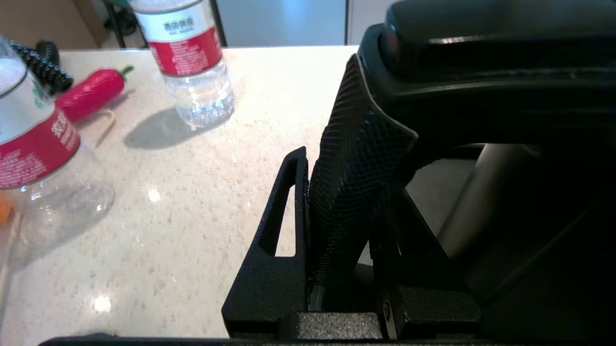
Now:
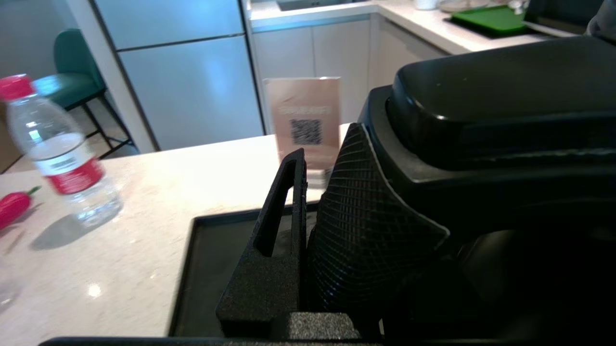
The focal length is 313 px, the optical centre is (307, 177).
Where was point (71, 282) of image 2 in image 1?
[179, 200]
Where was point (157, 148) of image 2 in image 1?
hidden
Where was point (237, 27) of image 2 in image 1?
out of view
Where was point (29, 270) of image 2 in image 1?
[125, 173]
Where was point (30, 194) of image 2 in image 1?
[123, 74]
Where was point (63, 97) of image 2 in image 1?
out of view
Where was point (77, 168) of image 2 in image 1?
[194, 38]
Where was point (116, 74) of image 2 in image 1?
out of view
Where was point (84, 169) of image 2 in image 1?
[202, 41]
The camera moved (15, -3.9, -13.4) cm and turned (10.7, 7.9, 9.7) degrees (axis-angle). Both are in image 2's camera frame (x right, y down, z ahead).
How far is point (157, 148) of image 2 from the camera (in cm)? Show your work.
Same point in image 1: hidden, so can't triangulate
Depth: about 189.4 cm
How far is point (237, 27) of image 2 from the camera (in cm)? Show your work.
Same point in image 1: out of view, so can't triangulate
Depth: about 157.6 cm
